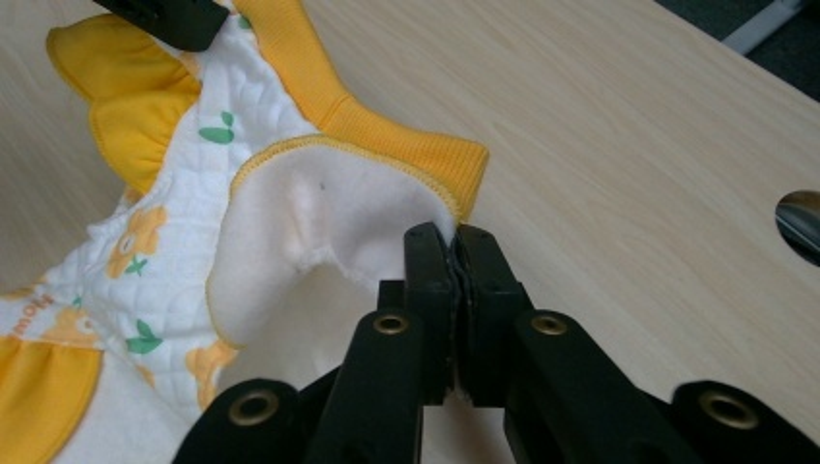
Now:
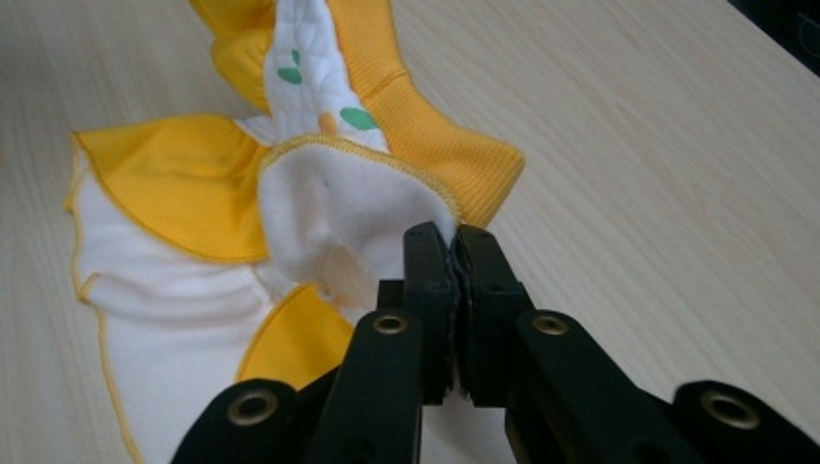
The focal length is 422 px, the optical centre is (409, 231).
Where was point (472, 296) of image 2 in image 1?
on the gripper
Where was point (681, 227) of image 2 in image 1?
[581, 257]
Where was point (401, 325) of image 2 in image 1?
on the gripper
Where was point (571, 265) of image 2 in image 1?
hidden
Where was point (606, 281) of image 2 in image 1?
hidden
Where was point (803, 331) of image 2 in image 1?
[731, 353]
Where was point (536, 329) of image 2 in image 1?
on the gripper
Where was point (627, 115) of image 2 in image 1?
[507, 133]
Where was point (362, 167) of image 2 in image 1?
moved
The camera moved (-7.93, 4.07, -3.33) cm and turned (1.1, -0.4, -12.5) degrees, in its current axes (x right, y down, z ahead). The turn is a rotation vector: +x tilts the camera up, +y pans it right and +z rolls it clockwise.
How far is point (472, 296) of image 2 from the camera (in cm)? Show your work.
In image 1: it moves with the camera, so can't triangulate
Depth by eye ≈ 7.6 cm
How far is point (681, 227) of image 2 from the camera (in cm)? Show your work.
In image 1: (581, 257)
Lens distortion: small
Without the rotation = (581, 257) rotated by (-1.1, 0.4, 12.5) degrees = (574, 302)
Parallax in x = 574 - 681 = -107 px
Pixels from centre = 574 - 409 = 165 px
Depth = (focal length · move right - pixels from centre · move ahead) / parallax = (422 · (-7.93) - 165 · (-3.33)) / (-107) = (-3346.46 - (-549.45)) / (-107) = -2797.01 / (-107) = 26.1 cm
